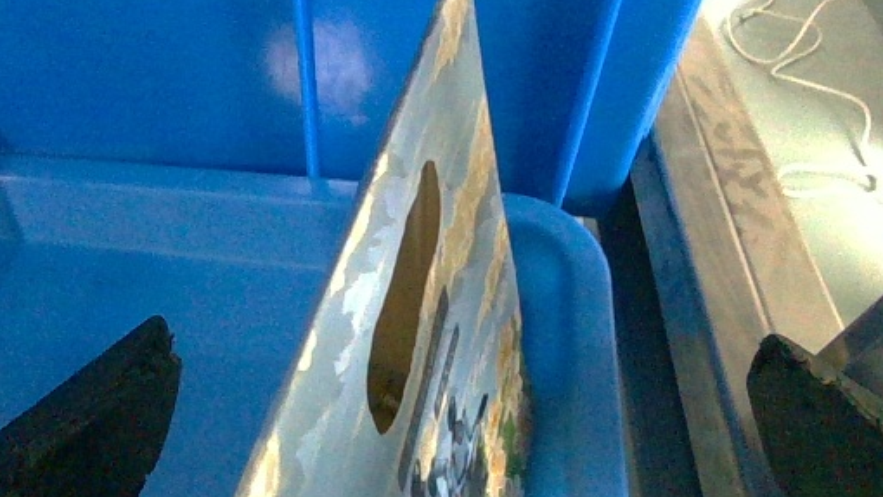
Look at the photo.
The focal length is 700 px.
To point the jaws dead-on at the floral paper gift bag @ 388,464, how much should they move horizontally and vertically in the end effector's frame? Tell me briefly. That's 0.4 inches left and 0.5 inches down.
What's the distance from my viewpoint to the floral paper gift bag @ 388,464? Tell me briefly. 3.8 inches, roughly.
